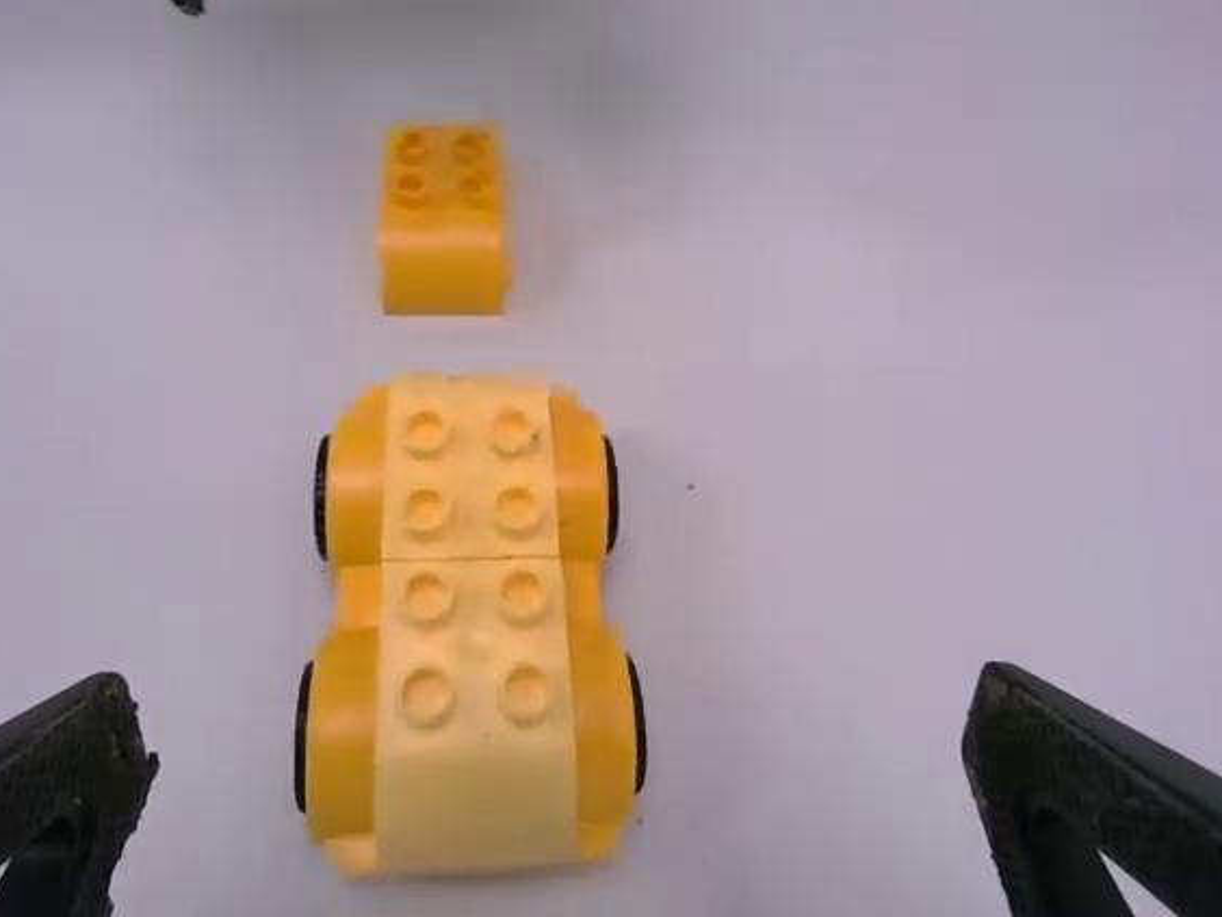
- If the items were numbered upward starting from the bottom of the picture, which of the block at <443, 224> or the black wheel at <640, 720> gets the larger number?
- the block
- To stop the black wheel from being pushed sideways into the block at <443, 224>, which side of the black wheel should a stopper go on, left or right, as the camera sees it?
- left
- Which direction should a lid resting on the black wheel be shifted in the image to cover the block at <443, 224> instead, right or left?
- left
